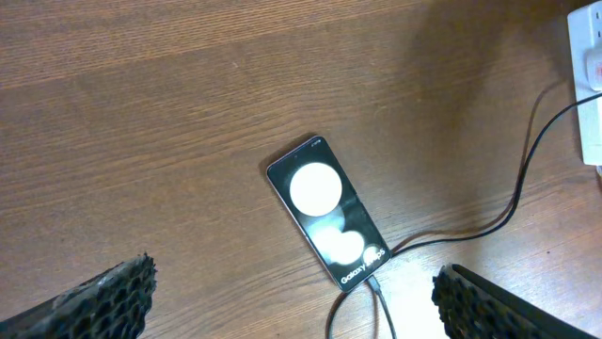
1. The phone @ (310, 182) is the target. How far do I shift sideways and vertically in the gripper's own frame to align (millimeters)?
right: 10, then down: 78
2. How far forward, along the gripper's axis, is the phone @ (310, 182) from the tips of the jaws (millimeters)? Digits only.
208
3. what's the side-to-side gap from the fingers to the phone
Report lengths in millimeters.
right: 10
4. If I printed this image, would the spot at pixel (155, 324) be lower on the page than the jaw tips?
yes
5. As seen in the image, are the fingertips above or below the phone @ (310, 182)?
below
